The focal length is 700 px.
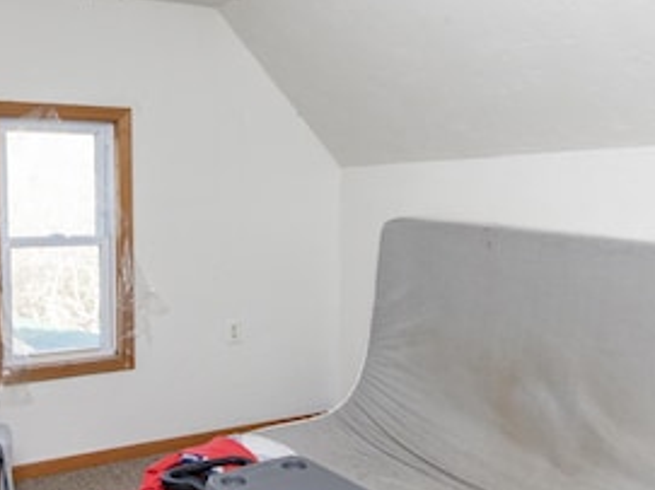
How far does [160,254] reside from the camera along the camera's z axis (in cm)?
347

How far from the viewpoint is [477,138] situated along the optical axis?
3170 mm

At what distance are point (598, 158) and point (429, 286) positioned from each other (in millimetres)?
851

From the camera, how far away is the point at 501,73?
9.17 ft

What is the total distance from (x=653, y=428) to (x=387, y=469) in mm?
933

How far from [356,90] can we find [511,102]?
31.3 inches

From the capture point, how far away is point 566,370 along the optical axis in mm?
2702

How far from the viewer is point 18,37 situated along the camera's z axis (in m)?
2.97

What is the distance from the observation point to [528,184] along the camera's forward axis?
10.0 feet

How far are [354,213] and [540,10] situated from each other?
1.72 metres

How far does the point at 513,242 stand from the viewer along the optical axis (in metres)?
2.96

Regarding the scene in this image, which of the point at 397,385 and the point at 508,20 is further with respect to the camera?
the point at 397,385

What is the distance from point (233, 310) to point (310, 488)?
5.85 ft

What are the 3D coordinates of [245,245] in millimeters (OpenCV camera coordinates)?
(-463, -2, 3781)

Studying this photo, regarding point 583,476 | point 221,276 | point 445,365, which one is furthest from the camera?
point 221,276

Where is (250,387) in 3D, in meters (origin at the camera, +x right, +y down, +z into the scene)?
(-0.44, 0.78, 3.85)

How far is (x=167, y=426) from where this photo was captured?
3545mm

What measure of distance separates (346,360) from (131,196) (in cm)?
159

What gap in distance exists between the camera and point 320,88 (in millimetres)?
3581

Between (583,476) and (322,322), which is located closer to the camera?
(583,476)

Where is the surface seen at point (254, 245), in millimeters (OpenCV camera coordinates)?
(-414, -2, 3814)

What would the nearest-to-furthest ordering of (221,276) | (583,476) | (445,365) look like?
(583,476), (445,365), (221,276)

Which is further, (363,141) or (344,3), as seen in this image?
(363,141)
